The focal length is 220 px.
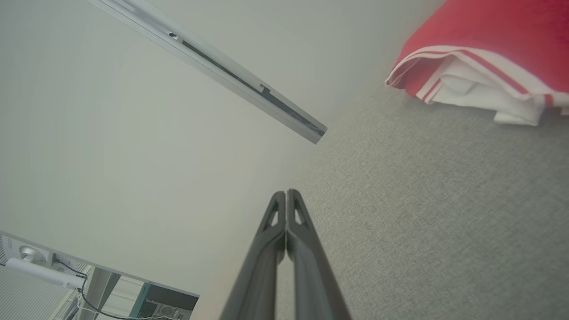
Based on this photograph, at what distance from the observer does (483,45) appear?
0.507 ft

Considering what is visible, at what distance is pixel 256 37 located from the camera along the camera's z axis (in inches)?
22.99

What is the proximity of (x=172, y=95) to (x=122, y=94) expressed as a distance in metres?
0.14

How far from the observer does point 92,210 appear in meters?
0.77

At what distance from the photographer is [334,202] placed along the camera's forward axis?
10.35 inches

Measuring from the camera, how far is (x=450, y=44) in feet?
0.58

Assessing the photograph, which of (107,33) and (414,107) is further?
(107,33)

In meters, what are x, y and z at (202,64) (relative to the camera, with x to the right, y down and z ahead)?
(-0.226, -0.313, 0.600)

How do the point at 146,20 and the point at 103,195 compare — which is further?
the point at 103,195

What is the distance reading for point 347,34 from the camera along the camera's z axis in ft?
1.95

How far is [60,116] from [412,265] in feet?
3.02

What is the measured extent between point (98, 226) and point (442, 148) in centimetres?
105.5

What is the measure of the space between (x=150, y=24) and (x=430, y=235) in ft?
2.42

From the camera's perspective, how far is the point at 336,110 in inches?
27.26

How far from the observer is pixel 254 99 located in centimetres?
65.7

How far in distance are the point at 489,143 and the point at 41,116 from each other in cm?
99.5

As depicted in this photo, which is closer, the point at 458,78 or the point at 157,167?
the point at 458,78

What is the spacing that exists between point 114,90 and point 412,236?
2.581 feet

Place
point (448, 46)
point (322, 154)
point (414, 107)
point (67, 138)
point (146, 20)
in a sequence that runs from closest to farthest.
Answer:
point (448, 46)
point (414, 107)
point (322, 154)
point (146, 20)
point (67, 138)

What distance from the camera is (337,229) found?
0.775 ft

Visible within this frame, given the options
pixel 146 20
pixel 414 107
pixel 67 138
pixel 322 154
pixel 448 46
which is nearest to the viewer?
pixel 448 46

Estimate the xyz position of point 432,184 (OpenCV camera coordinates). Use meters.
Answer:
(0.118, 0.005, 0.173)

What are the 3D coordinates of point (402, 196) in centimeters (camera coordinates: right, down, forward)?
(10.3, 1.6, 19.1)
